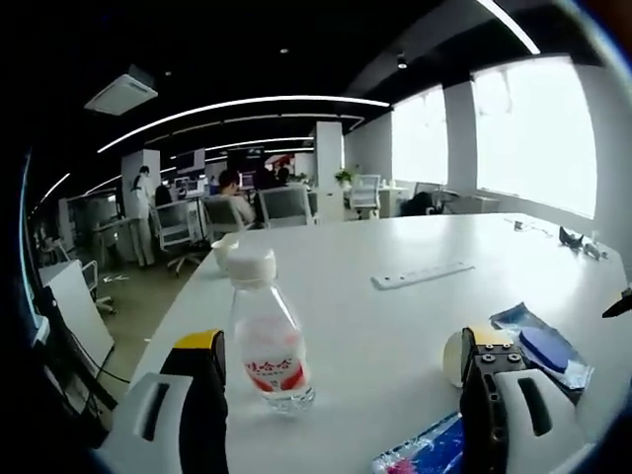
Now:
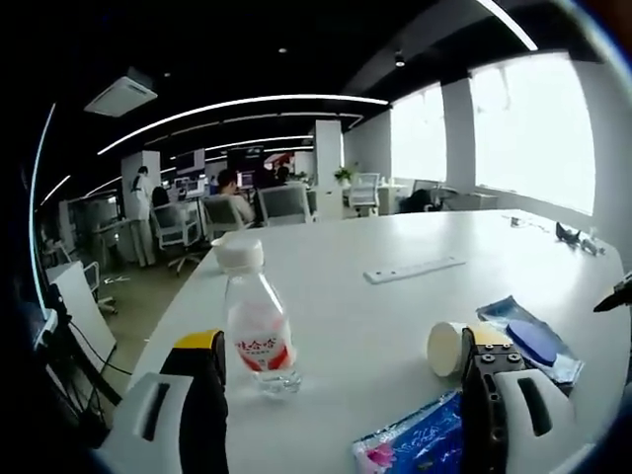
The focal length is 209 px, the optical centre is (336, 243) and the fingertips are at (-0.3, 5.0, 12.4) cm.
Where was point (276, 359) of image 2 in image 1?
[290, 380]
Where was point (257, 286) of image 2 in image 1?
[268, 300]
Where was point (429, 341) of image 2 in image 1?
[444, 351]
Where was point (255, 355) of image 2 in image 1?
[266, 377]
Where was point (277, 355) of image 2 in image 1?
[292, 375]
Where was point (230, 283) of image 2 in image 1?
[237, 295]
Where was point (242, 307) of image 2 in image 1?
[250, 321]
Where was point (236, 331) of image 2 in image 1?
[244, 348]
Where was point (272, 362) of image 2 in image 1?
[285, 383]
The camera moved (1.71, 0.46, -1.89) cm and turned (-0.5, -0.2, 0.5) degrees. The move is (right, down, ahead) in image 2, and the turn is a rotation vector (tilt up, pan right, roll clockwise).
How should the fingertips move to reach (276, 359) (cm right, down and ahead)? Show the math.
Match in image 1: (290, 380)
Lens distortion: too large to triangulate
Depth by eye ~ 15.1 cm
Right of the camera ~ -5.0 cm
Down from the camera ~ 9.8 cm
Offset = (right, down, depth) - fingertips = (-5.0, 9.8, 15.1) - (-0.3, 5.0, 12.4) = (-4.7, 4.8, 2.7) cm
Between the fingers? no
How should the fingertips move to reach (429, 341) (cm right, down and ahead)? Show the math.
Match in image 1: (444, 351)
Lens distortion: too large to triangulate
Depth by eye ~ 22.4 cm
Right of the camera ~ 11.6 cm
Down from the camera ~ 12.3 cm
Offset = (right, down, depth) - fingertips = (11.6, 12.3, 22.4) - (-0.3, 5.0, 12.4) = (11.9, 7.3, 10.0) cm
Between the fingers? no
